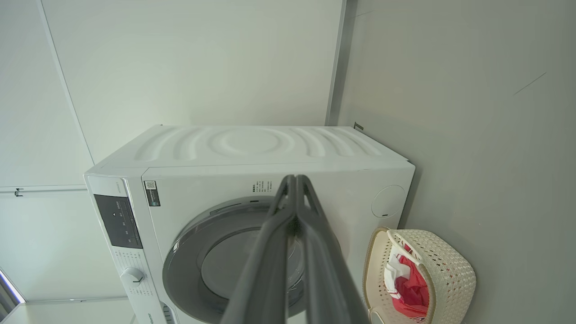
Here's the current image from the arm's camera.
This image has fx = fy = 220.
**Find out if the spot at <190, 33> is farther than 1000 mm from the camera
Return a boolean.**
False

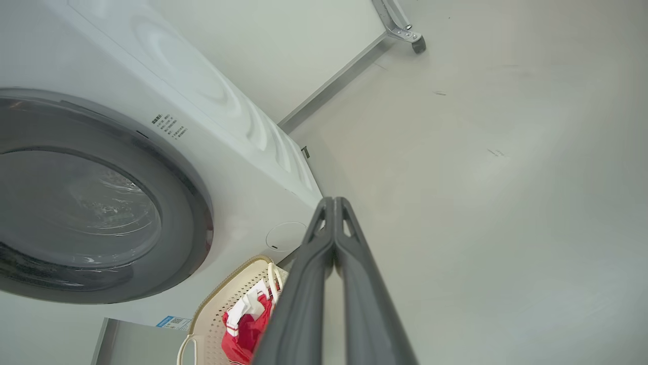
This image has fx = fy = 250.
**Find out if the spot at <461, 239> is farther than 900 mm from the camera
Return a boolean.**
False

